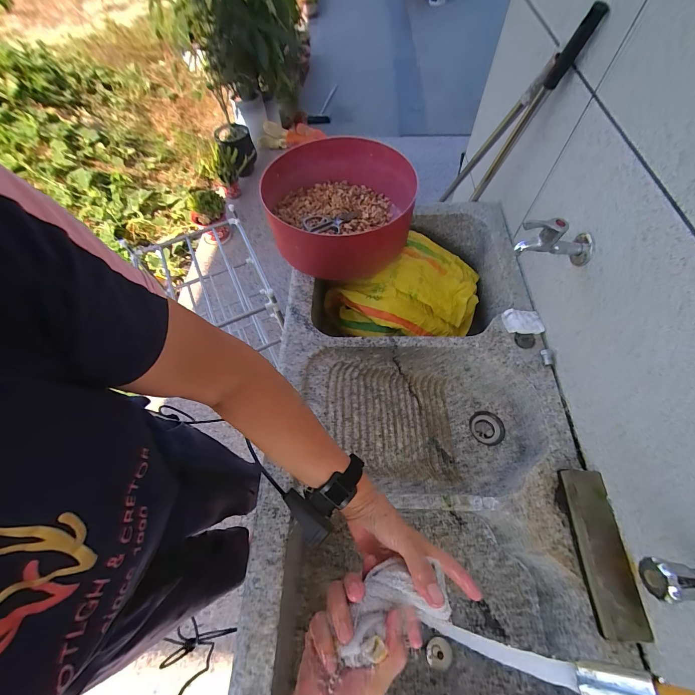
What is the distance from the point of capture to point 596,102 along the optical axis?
514 mm

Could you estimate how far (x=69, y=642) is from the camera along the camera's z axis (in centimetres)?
20.4

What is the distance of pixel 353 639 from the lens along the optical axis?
286mm

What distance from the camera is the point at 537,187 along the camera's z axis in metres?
0.67

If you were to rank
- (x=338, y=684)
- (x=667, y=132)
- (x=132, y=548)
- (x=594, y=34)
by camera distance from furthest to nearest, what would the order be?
(x=594, y=34) > (x=667, y=132) > (x=338, y=684) > (x=132, y=548)

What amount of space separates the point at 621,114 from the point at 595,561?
659mm

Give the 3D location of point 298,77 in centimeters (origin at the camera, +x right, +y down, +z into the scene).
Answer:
(-35.8, -195.2, 222.2)

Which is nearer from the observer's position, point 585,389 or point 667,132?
point 667,132

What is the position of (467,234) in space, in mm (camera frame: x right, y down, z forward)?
(338, -320, 868)

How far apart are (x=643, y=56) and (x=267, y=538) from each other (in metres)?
0.89

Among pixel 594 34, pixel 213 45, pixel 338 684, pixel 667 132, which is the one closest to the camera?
pixel 338 684

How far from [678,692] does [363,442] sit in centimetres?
42.6

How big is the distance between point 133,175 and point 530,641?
114.11 inches

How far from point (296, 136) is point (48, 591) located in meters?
2.25

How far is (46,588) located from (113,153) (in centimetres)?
271.4

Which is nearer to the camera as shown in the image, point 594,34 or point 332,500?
point 332,500

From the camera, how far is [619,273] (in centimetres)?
45.3

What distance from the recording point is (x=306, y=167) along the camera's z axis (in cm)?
76.5

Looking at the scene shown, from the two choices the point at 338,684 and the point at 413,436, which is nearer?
the point at 338,684

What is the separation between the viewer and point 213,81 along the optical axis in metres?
1.53

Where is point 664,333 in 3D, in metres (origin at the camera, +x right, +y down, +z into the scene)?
(0.392, -0.017, 0.379)

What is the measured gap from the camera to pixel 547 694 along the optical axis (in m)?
0.51

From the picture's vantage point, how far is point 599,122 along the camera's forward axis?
0.51 m
